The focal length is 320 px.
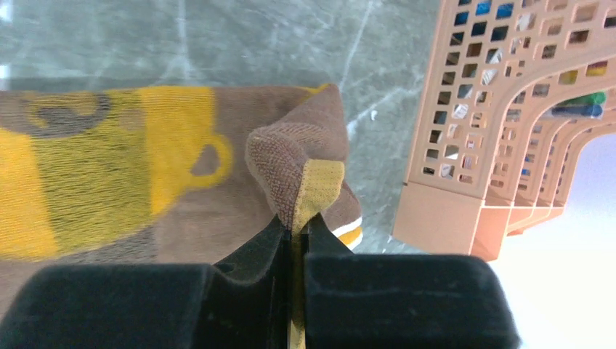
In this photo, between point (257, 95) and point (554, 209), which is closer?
point (257, 95)

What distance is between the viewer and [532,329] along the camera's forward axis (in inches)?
20.79

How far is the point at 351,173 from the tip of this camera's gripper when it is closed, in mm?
162

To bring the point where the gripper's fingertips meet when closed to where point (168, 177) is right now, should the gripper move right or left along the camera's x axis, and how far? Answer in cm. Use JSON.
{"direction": "left", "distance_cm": 8.3}

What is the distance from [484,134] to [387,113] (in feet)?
0.305

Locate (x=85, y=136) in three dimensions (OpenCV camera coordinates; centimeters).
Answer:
(-11.4, -1.8, 15.6)

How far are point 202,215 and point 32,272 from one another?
88 millimetres

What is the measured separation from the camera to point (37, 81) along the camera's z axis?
153mm

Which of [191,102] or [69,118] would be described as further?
[191,102]

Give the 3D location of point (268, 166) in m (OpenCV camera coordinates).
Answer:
(-0.020, -0.003, 0.137)

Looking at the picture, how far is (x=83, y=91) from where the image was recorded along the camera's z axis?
0.152m

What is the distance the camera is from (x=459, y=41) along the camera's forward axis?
328mm

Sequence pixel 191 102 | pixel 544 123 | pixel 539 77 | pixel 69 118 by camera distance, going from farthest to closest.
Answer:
pixel 544 123
pixel 539 77
pixel 191 102
pixel 69 118

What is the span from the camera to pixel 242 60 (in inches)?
8.49

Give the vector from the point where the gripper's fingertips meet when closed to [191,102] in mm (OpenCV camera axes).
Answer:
(-67, -61, 39)

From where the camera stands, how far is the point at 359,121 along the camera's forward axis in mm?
297

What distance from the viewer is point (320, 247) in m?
0.090

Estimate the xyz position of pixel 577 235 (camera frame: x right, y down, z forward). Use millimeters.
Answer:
(414, 99, 488)

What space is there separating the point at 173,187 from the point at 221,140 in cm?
4.2

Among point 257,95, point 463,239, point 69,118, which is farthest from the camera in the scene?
point 463,239

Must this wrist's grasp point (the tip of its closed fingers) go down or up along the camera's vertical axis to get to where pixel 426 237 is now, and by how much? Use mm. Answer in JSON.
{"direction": "down", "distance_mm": 50}

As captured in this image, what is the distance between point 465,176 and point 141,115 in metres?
0.284

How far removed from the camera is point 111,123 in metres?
0.159

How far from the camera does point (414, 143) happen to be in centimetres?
35.2

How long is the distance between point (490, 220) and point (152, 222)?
34.7 cm

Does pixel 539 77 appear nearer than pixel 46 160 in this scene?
No

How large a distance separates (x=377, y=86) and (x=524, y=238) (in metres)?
0.437
